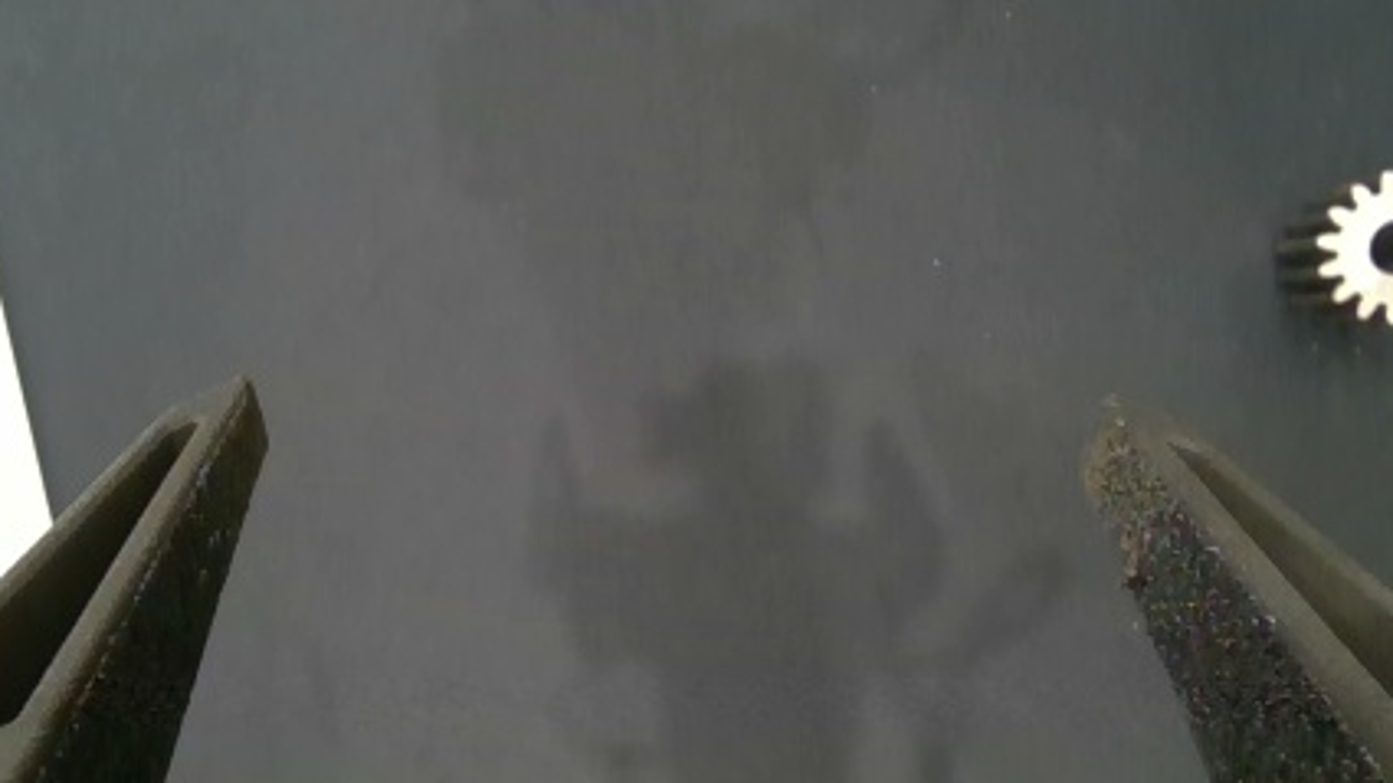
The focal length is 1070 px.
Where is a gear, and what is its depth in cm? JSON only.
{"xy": [1378, 253], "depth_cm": 30.5}
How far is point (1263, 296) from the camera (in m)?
0.323
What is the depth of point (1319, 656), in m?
0.087
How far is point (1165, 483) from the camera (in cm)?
11.0
